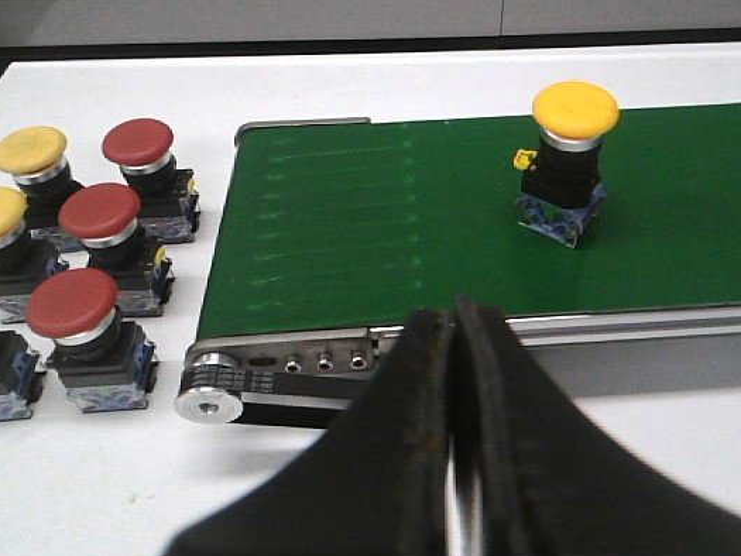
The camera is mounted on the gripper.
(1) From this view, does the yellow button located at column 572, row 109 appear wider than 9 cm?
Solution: No.
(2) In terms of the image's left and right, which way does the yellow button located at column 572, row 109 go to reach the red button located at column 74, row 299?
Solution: Left.
